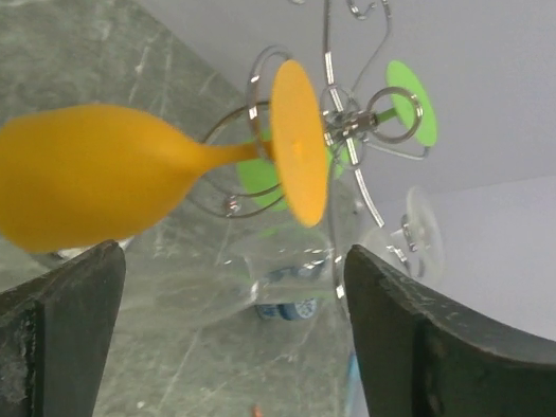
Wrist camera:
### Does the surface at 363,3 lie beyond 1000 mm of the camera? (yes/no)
no

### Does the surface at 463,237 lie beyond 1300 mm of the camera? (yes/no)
no

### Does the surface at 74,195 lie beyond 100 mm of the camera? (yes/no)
yes

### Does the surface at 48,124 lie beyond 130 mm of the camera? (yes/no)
yes

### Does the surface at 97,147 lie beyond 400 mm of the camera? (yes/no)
no

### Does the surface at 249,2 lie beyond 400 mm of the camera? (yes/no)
yes

